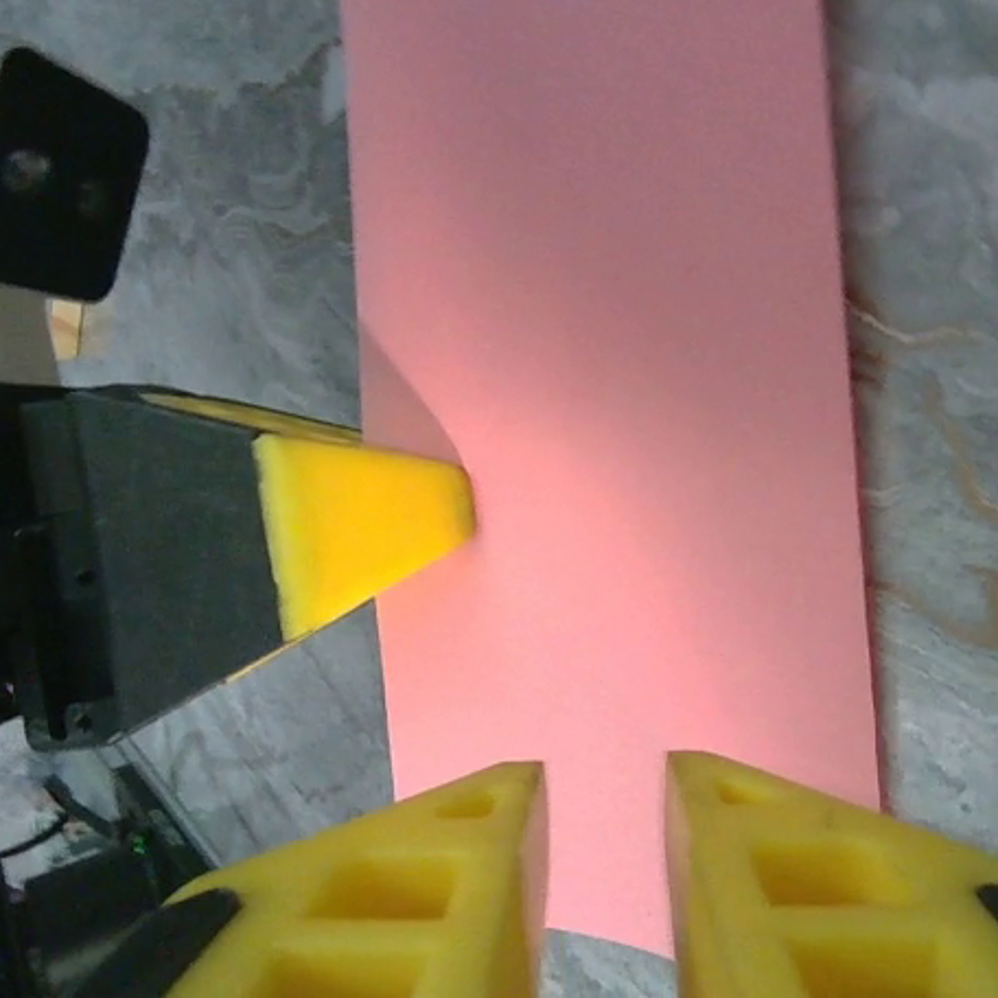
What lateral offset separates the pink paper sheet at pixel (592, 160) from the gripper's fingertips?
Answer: Left: 2 mm.
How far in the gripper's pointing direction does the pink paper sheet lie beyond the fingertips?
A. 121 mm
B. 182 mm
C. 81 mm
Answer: C.
